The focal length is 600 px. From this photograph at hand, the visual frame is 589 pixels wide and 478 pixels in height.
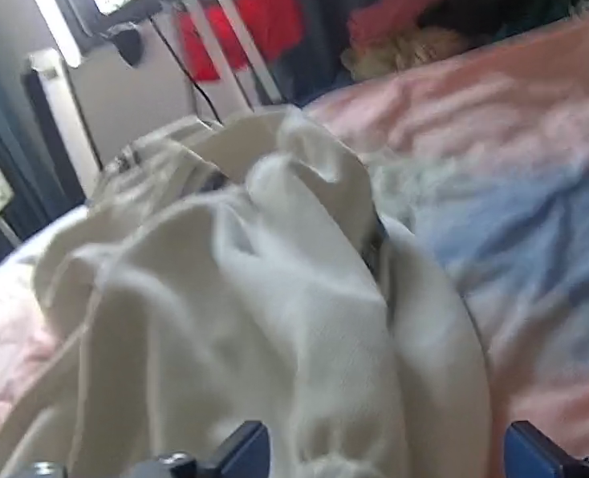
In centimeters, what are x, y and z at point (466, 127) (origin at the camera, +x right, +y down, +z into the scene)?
(16.8, -11.3, 56.8)

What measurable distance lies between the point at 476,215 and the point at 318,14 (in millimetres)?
1335

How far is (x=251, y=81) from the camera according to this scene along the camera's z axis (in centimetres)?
144.9

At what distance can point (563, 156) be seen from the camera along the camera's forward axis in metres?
0.467

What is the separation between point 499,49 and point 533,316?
416 millimetres

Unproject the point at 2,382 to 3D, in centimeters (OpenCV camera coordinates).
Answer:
(-30.7, 13.8, 55.4)

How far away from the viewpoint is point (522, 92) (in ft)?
1.880

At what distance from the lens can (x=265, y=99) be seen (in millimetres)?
1489

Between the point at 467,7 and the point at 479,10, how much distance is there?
4.7 cm

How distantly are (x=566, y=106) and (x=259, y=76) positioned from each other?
1011 millimetres

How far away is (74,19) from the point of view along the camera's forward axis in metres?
1.934

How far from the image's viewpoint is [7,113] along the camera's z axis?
194.4cm

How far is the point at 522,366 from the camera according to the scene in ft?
0.963

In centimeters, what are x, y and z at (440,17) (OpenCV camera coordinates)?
(34.1, -55.4, 137.2)

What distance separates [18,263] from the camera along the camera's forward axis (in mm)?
819

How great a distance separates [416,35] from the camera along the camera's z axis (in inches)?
54.31
